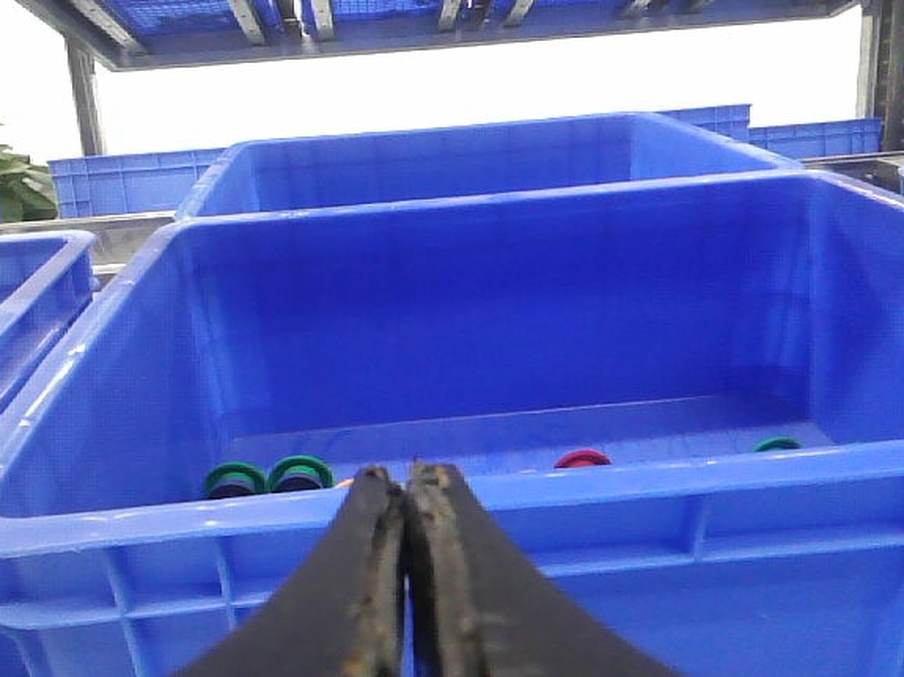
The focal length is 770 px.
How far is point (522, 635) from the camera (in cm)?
6.9
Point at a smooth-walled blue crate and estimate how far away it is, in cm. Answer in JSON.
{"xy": [329, 171], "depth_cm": 77.4}
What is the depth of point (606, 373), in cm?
54.6
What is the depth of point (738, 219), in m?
0.506
